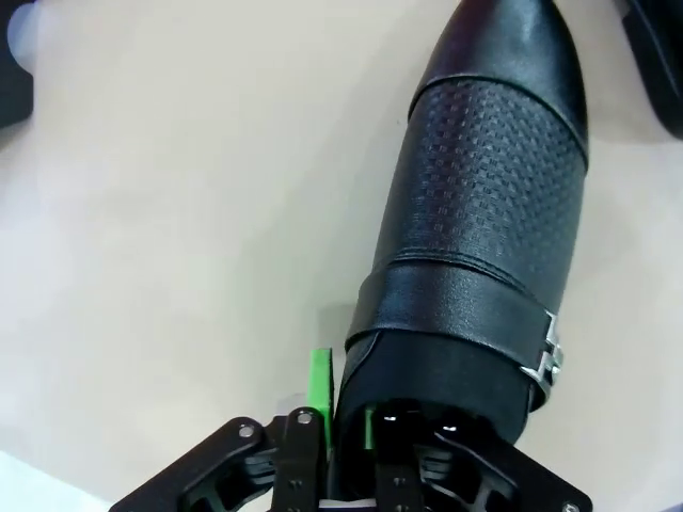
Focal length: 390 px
- Answer this for the image: the table at x=161, y=213 closer to the camera than the shoe at x=480, y=245? True or false?
- False
- Which lies at the greater depth: point x=511, y=276 or point x=574, y=285?
- Point x=574, y=285
- Point x=243, y=108 or point x=533, y=204, farther from camera?
- Point x=243, y=108
- Give me the direct distance from the table at x=161, y=213 to the shoe at x=480, y=245. Roughly is fine.
- 7 inches
